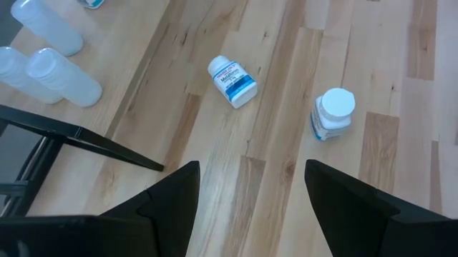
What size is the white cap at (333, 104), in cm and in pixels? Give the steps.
Actual size: about 4.1 cm
Edge pixels: (320, 104), (355, 104)
Size in the image = 355 - 320 = 35 px
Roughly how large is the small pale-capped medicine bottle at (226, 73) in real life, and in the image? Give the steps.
Actual size: about 9.0 cm
Edge pixels: (213, 59), (249, 99)
Size in the image = sqrt((249 - 213)^2 + (99 - 59)^2) = 54 px
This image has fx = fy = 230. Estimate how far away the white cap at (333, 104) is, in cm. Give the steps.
Depth = focal length * actual size / size in the image = 230 * 4.1 / 35 = 26.9 cm
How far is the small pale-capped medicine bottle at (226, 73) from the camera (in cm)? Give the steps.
Depth = focal length * actual size / size in the image = 230 * 9.0 / 54 = 38.3 cm
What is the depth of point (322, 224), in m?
0.091
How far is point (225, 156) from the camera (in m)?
0.367
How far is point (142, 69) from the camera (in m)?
0.274
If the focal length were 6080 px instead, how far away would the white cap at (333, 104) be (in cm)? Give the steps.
Depth = focal length * actual size / size in the image = 6080 * 4.1 / 35 = 712.2 cm
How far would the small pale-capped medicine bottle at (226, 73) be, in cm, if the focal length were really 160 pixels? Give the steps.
Depth = focal length * actual size / size in the image = 160 * 9.0 / 54 = 26.7 cm
